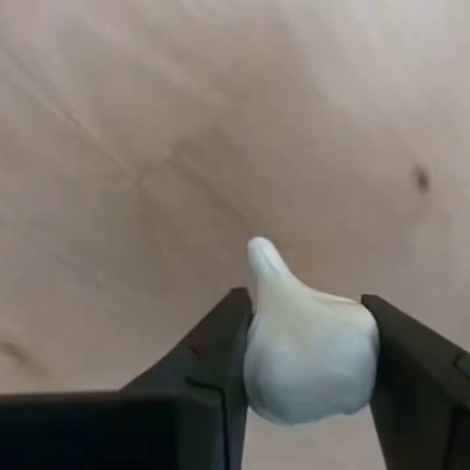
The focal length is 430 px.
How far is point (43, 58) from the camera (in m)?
0.097
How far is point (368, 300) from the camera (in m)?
0.102
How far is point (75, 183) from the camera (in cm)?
10.9
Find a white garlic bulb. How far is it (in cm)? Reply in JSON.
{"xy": [312, 338], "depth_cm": 8.5}
